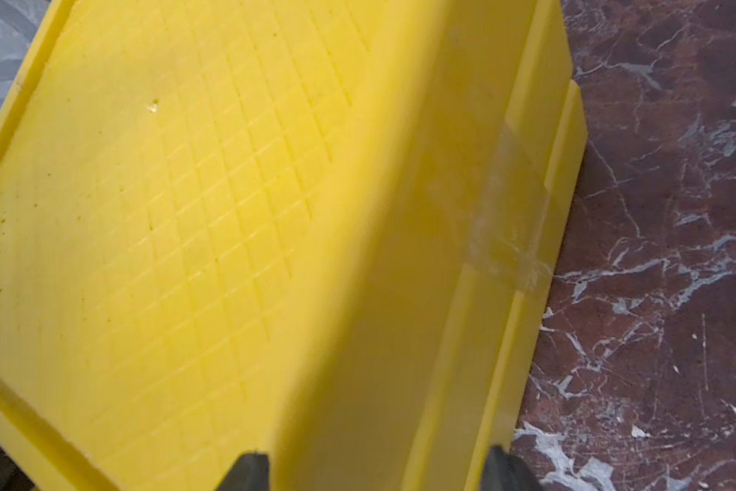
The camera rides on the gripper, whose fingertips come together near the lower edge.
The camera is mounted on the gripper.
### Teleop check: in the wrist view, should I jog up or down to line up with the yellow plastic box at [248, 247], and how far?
1.8 centimeters up.

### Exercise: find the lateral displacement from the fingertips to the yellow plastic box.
3.3 centimeters left.

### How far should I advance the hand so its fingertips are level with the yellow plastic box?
~4.5 centimeters.

